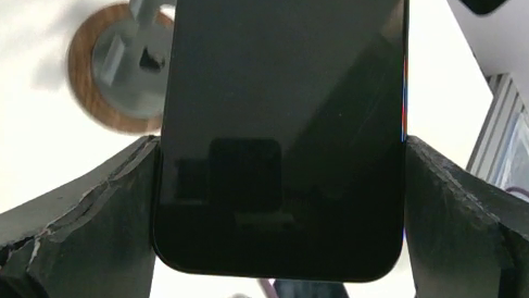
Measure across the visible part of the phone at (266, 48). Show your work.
Physical size: about 7.0 cm
Opposite edges: (172, 44), (406, 54)
Apparent size = sqrt((406 - 172)^2 + (54 - 44)^2) = 234 px
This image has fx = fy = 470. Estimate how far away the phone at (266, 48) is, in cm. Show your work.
Distance = focal length * physical size / apparent size = 470 * 7.0 / 234 = 14.1 cm
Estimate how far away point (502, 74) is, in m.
0.789
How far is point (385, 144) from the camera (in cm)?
13.8
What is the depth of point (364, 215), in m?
0.133
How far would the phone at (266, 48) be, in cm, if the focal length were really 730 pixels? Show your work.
Distance = focal length * physical size / apparent size = 730 * 7.0 / 234 = 21.8 cm
